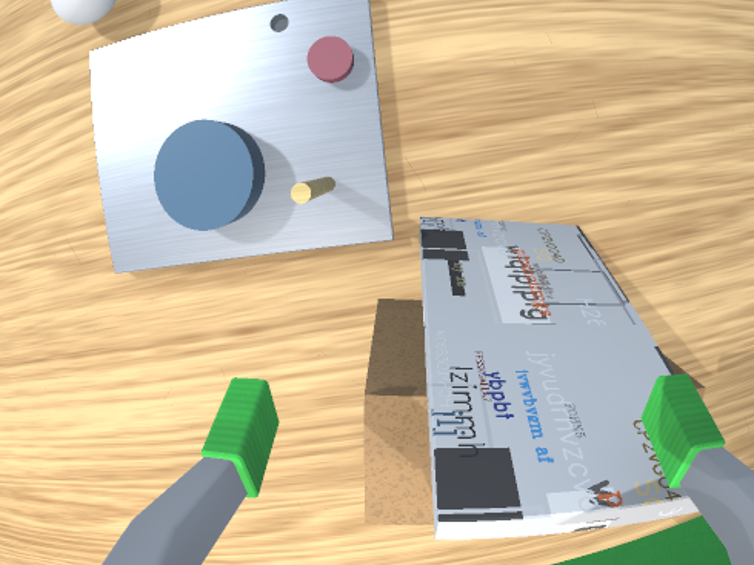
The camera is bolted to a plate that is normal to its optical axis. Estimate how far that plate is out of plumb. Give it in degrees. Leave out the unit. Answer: 75
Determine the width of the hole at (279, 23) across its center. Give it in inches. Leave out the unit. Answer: 0.4
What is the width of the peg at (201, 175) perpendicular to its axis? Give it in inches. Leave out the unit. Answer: 2.0
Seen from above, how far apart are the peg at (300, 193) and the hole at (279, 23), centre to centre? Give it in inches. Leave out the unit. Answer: 3.2
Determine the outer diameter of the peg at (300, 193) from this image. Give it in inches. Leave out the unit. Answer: 0.3
